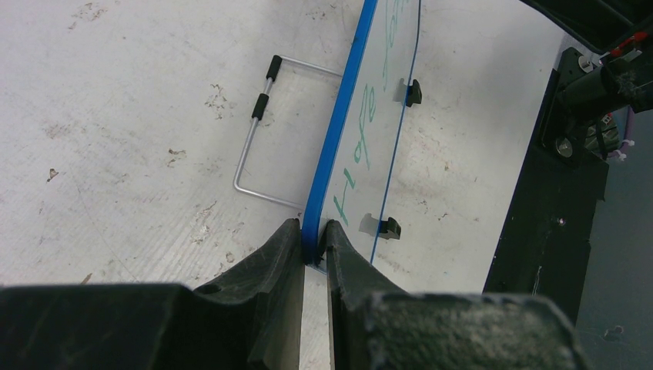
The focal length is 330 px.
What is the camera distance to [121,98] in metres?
0.302

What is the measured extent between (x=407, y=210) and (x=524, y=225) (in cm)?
16.1

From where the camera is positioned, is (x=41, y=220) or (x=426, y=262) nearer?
(x=41, y=220)

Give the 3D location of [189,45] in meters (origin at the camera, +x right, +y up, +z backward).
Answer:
(-0.135, 0.144, -0.332)

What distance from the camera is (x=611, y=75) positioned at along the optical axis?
1.311ft

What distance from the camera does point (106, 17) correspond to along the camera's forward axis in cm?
31.4

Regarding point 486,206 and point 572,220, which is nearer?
point 486,206

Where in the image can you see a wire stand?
(247, 145)

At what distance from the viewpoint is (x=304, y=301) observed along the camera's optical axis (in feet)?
1.028

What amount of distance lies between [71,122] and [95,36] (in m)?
0.087

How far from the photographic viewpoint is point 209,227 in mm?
300

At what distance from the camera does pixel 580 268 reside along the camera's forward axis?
41.7 cm

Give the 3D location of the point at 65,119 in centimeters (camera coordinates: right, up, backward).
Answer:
(-22.4, 6.0, -28.5)

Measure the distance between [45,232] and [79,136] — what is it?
0.084 meters

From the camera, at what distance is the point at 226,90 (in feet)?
1.091

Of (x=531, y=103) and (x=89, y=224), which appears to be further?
(x=531, y=103)

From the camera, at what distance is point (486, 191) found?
1.312 ft

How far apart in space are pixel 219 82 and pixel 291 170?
0.114 m
